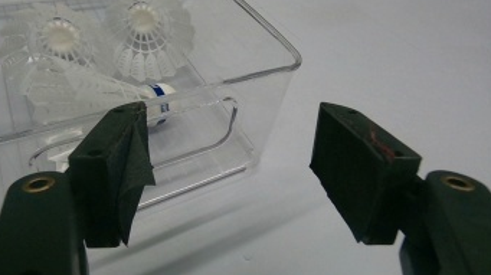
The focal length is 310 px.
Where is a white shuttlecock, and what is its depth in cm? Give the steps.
Location: (140, 62)
Opposite edges: (114, 42), (191, 23)
Size in the image = √((191 - 114)² + (42 - 23)²) = 79 px
Actual size ≈ 6.1 cm
Depth = focal length × actual size / size in the image = 310 × 6.1 / 79 = 23.9 cm
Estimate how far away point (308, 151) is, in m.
0.21
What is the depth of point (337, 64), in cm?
28.9
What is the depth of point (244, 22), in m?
0.18
